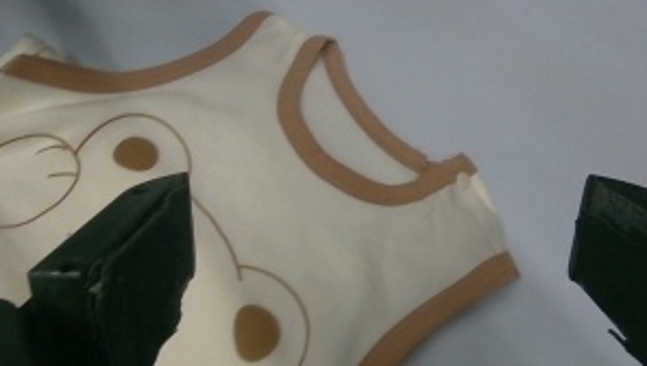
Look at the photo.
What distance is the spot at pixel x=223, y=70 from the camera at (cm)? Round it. 28 centimetres
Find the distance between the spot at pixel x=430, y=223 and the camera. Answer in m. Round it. 0.23 metres
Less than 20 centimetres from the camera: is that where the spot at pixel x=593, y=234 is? Yes
